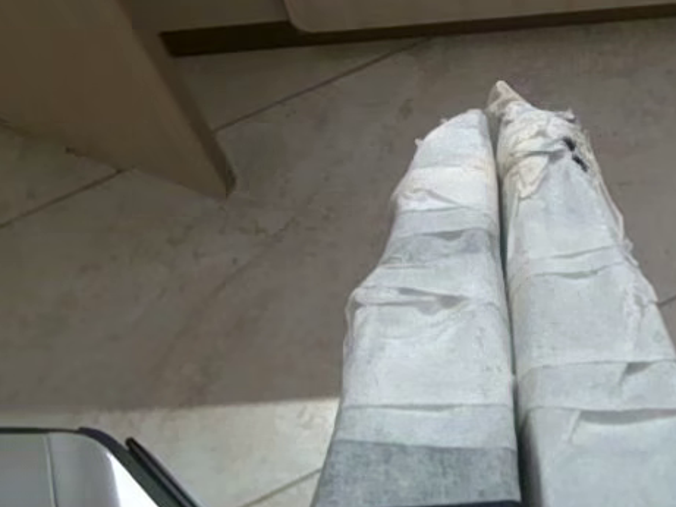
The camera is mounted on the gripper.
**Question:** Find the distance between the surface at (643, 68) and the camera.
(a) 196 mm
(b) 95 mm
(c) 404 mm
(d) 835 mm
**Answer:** d

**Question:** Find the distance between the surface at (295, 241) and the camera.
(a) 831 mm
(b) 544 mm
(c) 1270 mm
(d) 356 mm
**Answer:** a

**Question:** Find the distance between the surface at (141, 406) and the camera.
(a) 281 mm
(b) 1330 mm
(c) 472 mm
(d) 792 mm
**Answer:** d

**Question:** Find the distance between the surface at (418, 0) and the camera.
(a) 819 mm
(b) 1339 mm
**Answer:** a

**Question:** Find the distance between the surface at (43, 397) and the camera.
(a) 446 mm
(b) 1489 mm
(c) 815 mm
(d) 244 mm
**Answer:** c

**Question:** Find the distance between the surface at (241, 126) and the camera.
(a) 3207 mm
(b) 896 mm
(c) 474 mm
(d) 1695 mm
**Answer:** b

